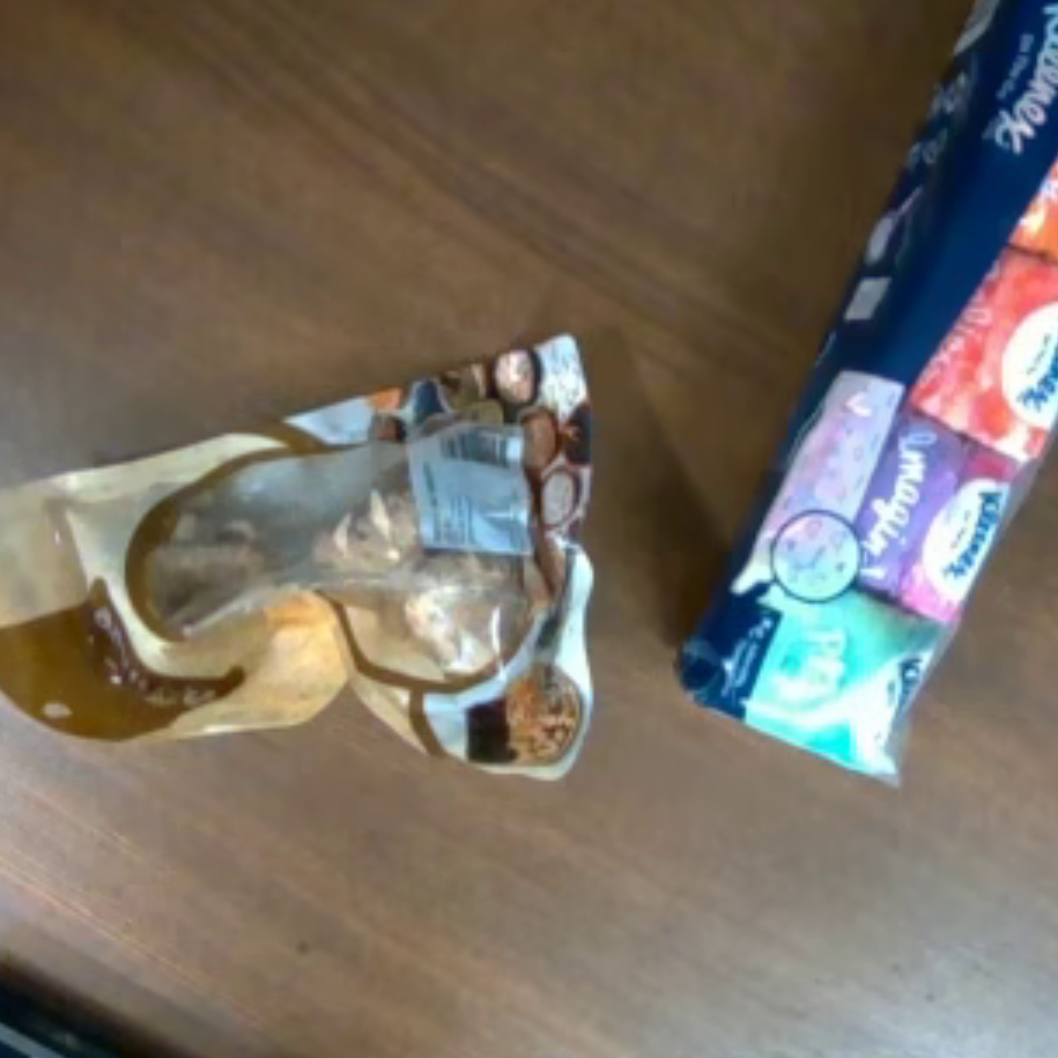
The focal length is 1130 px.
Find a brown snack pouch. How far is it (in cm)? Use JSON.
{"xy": [331, 549], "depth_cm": 35.7}
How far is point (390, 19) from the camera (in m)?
0.367
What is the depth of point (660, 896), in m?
0.409
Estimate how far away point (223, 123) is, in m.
0.373
